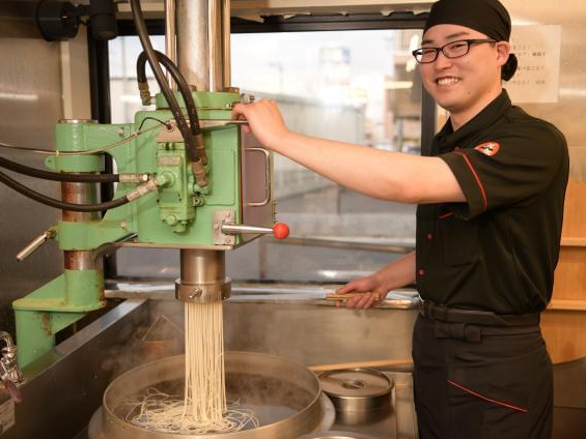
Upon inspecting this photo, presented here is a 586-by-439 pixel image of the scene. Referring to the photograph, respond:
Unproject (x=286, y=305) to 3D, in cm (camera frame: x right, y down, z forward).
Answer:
(-3, 36, 250)

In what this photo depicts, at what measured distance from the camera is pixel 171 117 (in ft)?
4.37

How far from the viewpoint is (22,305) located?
170cm

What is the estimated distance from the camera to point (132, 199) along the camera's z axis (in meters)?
1.30

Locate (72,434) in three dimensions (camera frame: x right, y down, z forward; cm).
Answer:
(-65, 63, 177)

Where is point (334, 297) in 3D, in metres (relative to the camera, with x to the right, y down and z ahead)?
(0.15, 0.27, 2.09)

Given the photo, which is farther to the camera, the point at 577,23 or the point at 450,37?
the point at 577,23

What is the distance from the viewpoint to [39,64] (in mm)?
2366

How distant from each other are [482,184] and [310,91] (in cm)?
152

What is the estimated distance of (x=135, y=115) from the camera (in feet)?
4.55

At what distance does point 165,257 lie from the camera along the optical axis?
9.66ft

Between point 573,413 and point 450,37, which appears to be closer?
point 450,37

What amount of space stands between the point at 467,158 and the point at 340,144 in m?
0.30

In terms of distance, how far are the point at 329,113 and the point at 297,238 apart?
0.65 meters

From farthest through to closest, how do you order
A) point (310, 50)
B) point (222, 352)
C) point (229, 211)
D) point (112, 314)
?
point (310, 50) → point (112, 314) → point (222, 352) → point (229, 211)

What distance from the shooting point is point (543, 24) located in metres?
2.38

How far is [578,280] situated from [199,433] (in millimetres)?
1714

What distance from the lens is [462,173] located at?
1.38m

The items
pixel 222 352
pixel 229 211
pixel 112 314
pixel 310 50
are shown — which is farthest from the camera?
pixel 310 50

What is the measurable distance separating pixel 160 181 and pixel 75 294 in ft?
1.63

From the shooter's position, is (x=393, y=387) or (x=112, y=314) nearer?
(x=393, y=387)

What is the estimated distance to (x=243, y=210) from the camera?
4.45ft

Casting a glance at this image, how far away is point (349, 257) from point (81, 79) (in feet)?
4.85
